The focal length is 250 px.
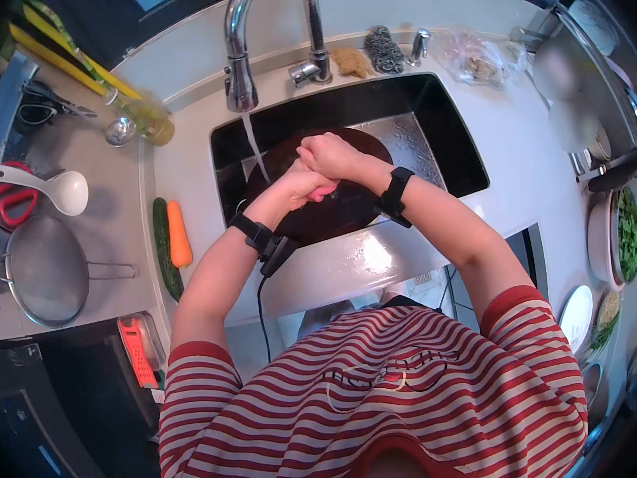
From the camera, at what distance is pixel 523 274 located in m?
0.209

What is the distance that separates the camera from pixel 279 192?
0.353 m

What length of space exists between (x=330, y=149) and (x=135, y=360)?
1.956ft

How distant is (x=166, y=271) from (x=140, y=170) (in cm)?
27.0

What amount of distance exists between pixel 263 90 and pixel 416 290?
1.255 m

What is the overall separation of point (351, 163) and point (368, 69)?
367 mm

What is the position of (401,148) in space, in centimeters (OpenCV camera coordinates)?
(27.5, -29.2, 73.1)

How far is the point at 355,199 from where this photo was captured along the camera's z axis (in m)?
0.509

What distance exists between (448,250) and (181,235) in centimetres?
51.5

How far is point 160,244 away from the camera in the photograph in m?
0.468

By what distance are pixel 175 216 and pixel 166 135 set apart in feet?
0.742

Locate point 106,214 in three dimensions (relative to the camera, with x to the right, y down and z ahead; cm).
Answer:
(-43.4, -4.5, 36.1)

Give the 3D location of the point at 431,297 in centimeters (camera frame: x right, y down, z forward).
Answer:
(68.6, 35.8, 135.1)

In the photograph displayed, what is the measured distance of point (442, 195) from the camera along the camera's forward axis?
0.956 feet

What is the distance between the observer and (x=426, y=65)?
50.8 centimetres

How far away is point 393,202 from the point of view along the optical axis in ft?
1.052

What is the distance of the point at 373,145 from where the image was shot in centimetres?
58.9

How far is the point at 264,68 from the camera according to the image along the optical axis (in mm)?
501
